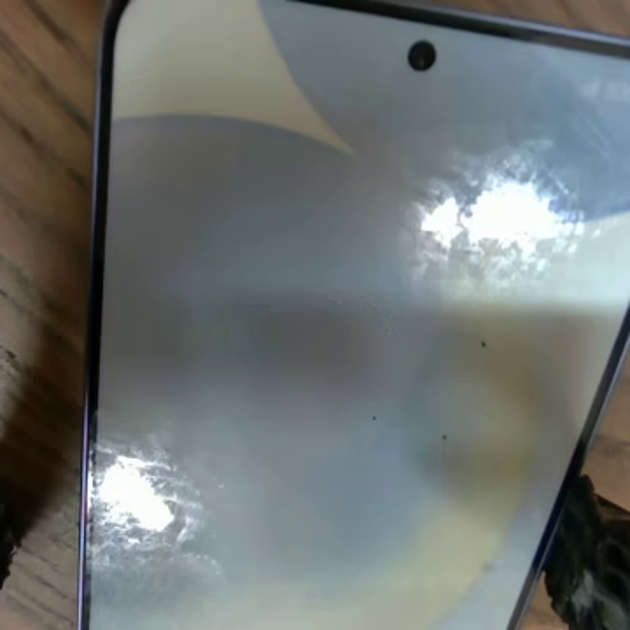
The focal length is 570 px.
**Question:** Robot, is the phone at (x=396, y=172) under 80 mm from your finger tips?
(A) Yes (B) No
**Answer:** (A) Yes

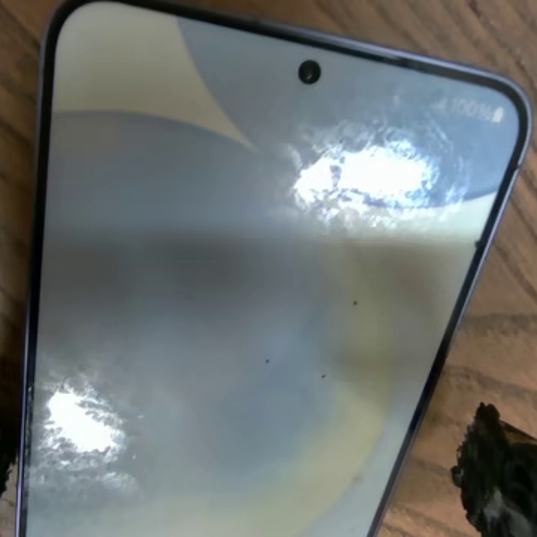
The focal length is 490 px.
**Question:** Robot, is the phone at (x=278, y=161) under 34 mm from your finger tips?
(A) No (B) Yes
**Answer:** (A) No

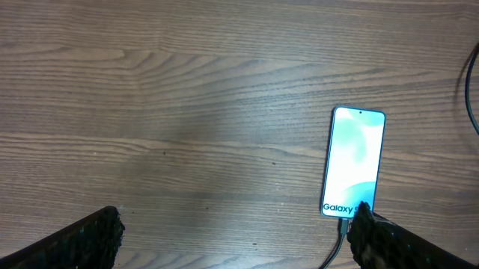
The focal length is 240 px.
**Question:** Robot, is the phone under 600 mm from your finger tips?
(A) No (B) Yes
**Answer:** (B) Yes

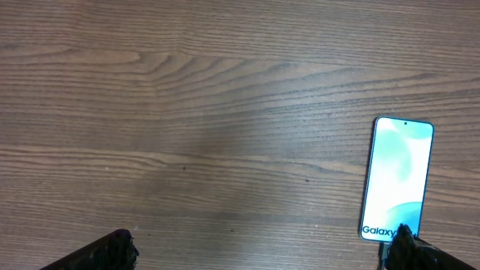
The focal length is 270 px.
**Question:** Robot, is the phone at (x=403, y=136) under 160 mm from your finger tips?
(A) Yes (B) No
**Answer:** (B) No

